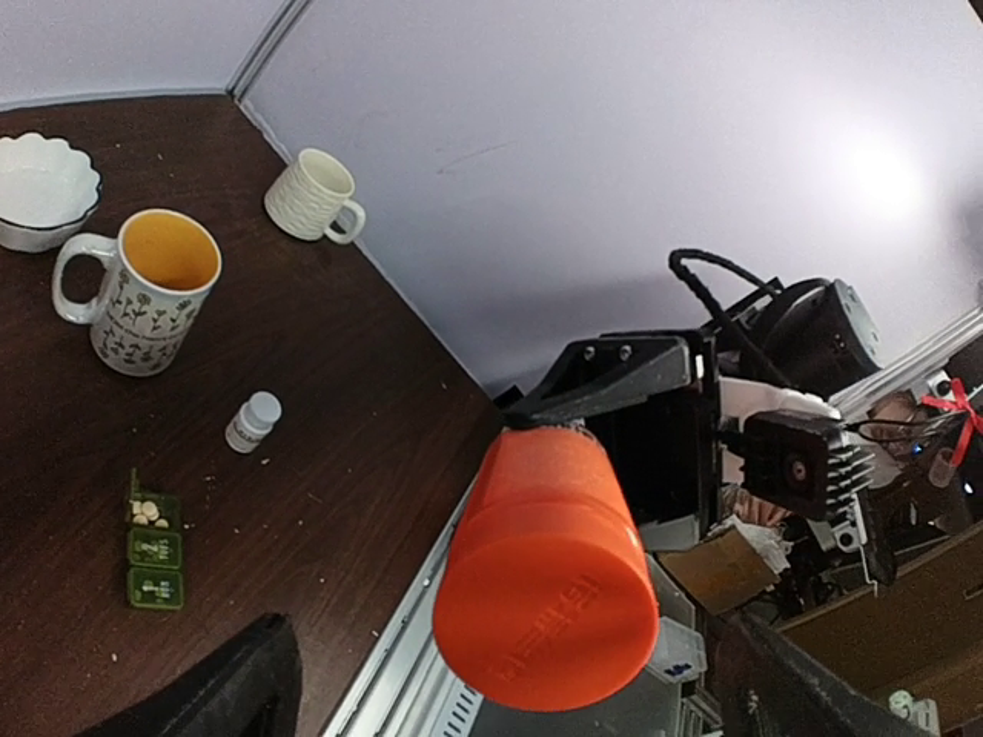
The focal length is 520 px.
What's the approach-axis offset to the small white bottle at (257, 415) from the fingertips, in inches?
approx. 11.0 inches
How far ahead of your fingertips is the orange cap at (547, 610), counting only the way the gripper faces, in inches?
approx. 0.4 inches
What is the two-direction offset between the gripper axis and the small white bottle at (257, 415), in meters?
left by 0.206 meters, down by 0.096 meters
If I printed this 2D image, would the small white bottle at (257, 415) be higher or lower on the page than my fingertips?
higher
